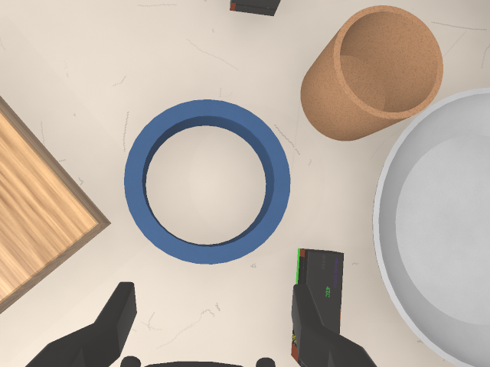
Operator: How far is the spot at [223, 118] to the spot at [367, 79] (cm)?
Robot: 10.8
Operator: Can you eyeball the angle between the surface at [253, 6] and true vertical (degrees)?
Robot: 0
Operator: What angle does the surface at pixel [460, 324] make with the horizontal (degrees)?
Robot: 30
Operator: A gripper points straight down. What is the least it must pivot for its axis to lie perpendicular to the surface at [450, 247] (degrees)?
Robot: 0
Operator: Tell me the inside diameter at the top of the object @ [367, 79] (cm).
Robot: 5.6
